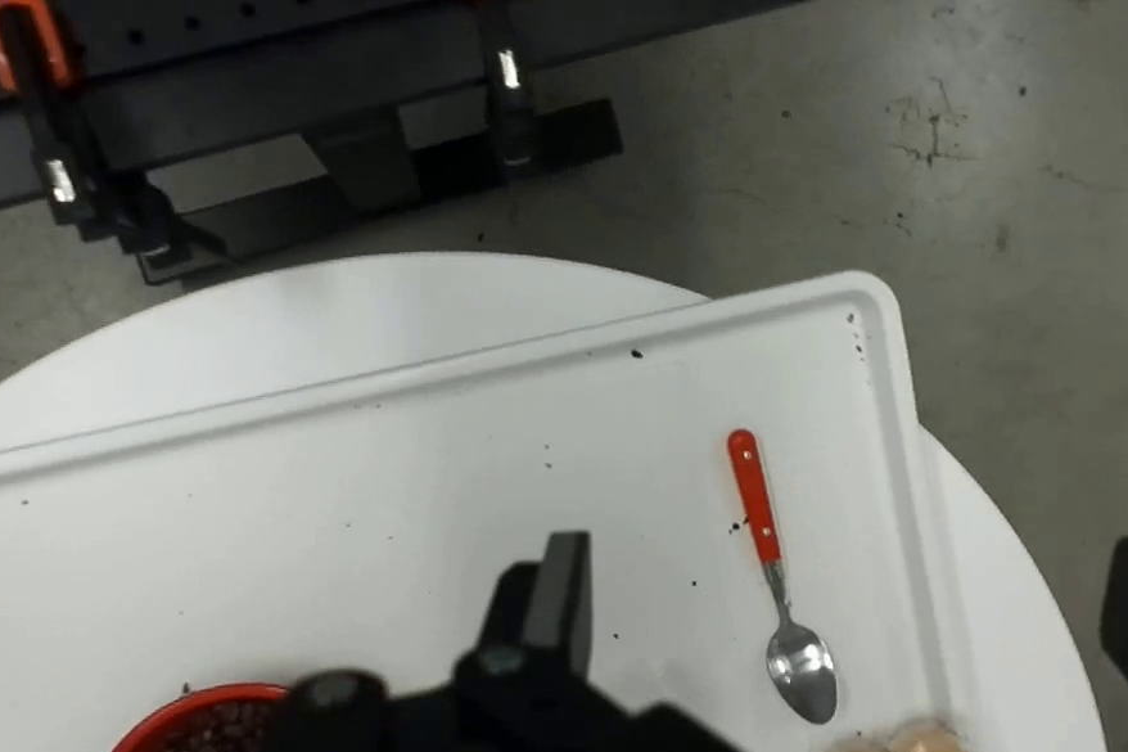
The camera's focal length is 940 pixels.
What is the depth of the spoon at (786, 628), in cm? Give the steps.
True span ≈ 16.6 cm
Opposite edges: (736, 482), (819, 722)
Apparent span = √((819 − 736)² + (722 − 482)²) = 254 px
Depth = focal length × true span ÷ apparent span = 940 × 16.6 ÷ 254 = 61.4 cm
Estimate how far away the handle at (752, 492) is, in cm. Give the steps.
True span ≈ 8.8 cm
Opposite edges: (738, 429), (769, 562)
Apparent span = √((769 − 738)² + (562 − 429)²) = 137 px
Depth = focal length × true span ÷ apparent span = 940 × 8.8 ÷ 137 = 60.4 cm
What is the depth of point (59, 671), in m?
0.543
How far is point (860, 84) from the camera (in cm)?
150.3
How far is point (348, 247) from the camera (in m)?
1.310
